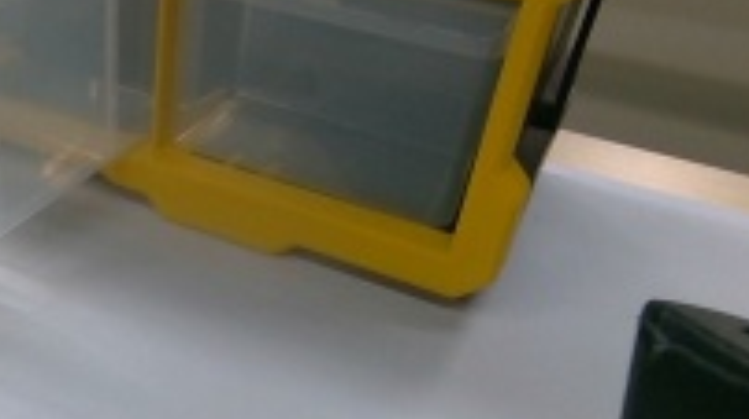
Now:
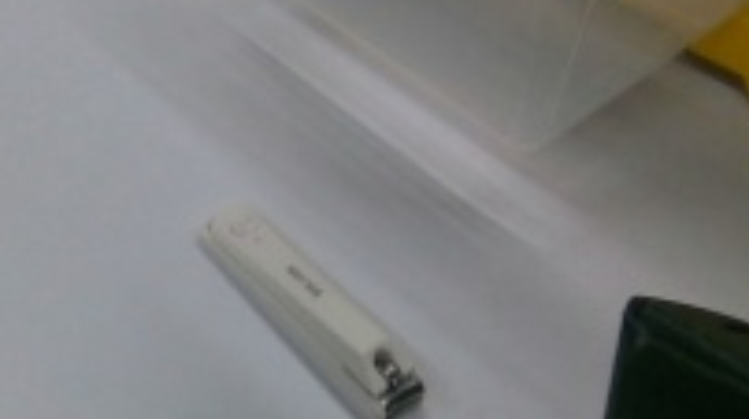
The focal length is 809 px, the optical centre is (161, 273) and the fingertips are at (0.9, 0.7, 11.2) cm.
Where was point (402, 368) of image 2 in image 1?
out of view
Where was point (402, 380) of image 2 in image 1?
out of view
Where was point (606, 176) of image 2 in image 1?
[67, 263]
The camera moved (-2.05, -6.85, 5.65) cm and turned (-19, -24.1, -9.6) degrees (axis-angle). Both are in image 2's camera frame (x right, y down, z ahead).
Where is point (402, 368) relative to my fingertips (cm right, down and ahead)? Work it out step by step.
Match in image 1: out of view, so can't triangulate
Estimated depth ≈ 17.0 cm
Right of the camera = (x − centre x) × depth / focal length = (402 − 161) × 17.0 / 809 = 5.1 cm
Down from the camera = (y − centre y) × depth / focal length = (368 − 273) × 17.0 / 809 = 2.0 cm
Offset = (right, down, depth) − fingertips = (5.1, 2.0, 17.0) − (0.9, 0.7, 11.2) = (4.2, 1.3, 5.8) cm
Would closing now pinch that exact spot? no
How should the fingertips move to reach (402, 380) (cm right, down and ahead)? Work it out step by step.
Match in image 1: out of view, so can't triangulate
Estimated depth ≈ 17.0 cm
Right of the camera = (x − centre x) × depth / focal length = (402 − 161) × 17.0 / 809 = 5.1 cm
Down from the camera = (y − centre y) × depth / focal length = (380 − 273) × 17.0 / 809 = 2.2 cm
Offset = (right, down, depth) − fingertips = (5.1, 2.2, 17.0) − (0.9, 0.7, 11.2) = (4.2, 1.5, 5.8) cm
Would closing now pinch that exact spot? no
